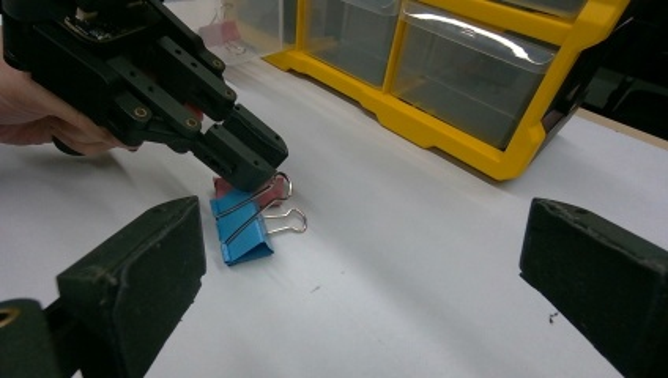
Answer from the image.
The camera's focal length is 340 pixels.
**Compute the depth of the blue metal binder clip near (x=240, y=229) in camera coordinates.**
around 19.0 cm

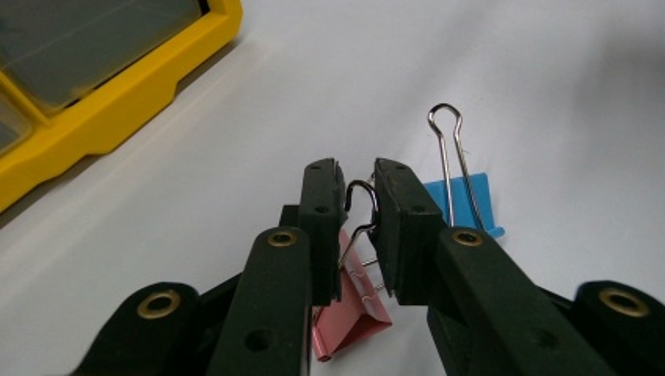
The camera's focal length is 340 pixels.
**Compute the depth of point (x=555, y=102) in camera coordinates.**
around 18.9 cm

